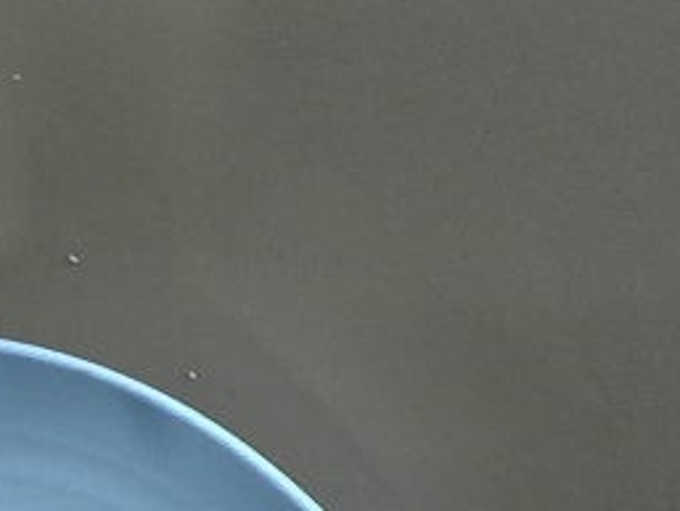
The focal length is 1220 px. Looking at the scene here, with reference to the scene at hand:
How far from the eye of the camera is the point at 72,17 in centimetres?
25.8

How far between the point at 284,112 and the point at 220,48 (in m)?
0.019

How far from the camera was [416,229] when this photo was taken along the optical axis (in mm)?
252

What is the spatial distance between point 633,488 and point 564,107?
0.253 feet

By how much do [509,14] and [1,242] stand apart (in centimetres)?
11.8

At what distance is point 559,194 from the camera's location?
0.248 m

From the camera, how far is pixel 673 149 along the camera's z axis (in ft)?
0.806

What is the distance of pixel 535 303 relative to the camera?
0.250m

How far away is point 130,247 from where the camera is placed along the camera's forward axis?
259 mm

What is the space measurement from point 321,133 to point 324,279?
30 millimetres

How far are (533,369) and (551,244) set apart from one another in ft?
0.083

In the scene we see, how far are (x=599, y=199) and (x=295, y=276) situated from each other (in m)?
0.064

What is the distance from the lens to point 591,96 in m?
0.247

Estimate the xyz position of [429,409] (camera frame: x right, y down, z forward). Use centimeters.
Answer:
(1.8, 3.1, 25.3)

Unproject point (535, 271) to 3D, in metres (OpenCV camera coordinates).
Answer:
(0.040, 0.003, 0.249)

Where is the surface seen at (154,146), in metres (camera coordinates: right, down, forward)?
(-0.039, -0.023, 0.257)

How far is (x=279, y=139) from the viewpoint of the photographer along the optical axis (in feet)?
0.834

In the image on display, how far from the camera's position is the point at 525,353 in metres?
0.250
